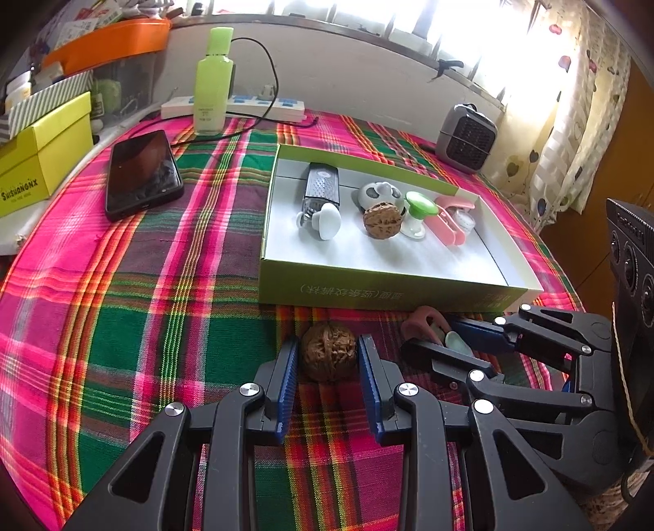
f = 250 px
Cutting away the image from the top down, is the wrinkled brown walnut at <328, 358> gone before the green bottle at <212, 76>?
no
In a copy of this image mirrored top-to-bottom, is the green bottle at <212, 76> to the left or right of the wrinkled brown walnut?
left
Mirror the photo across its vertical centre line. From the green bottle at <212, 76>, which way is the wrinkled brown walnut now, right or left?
left
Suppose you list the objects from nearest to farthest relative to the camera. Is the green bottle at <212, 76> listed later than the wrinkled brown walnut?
yes
